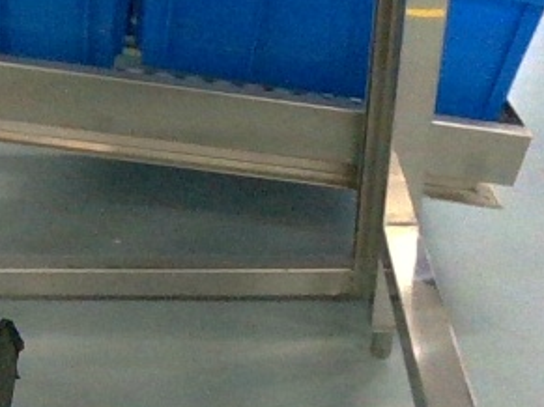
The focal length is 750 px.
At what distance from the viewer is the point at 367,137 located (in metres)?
0.814

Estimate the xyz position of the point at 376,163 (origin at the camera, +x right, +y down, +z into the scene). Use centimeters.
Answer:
(11.2, -4.4, 81.8)

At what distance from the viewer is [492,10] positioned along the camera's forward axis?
848 mm

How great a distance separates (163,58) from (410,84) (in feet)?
1.016

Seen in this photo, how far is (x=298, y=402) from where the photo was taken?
2.793 feet

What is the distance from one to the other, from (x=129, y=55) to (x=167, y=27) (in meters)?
0.067

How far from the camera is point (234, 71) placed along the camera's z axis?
2.922 feet

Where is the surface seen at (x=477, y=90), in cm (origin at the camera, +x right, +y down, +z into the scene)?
(24.6, -13.6, 90.7)

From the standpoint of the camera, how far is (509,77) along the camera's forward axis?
89.3 cm

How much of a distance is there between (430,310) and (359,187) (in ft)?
0.681

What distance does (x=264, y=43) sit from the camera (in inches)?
34.30

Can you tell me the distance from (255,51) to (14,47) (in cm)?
28.0

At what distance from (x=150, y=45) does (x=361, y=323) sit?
1.422 ft

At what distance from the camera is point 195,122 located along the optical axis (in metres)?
0.860

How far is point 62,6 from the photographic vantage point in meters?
0.827

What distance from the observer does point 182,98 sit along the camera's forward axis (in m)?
0.841

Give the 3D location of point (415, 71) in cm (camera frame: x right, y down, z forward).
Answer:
(13.5, -12.5, 71.1)
